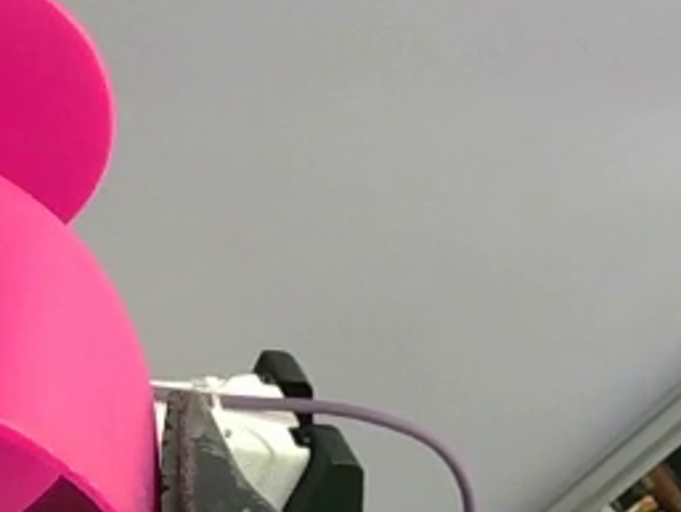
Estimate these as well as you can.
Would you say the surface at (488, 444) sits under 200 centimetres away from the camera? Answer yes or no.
yes
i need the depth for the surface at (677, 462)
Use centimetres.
115.1
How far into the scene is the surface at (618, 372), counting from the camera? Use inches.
40.2
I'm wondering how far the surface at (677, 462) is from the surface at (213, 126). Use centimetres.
61.6
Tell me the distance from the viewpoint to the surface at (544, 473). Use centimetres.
105.3
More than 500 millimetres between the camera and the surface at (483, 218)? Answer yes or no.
yes
